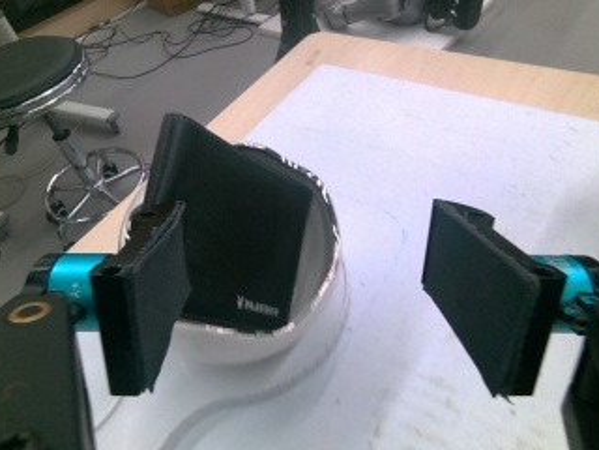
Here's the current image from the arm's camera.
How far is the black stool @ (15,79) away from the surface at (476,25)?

160.9 centimetres

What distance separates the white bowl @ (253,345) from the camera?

22.1 centimetres

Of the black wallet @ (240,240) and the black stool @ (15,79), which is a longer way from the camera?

the black stool

